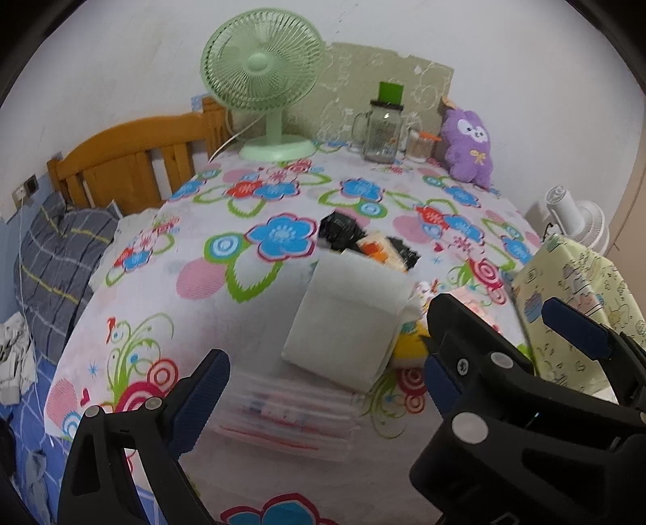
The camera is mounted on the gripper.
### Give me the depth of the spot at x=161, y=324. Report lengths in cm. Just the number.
19

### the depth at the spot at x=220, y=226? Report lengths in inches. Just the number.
11

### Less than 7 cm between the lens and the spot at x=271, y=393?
No

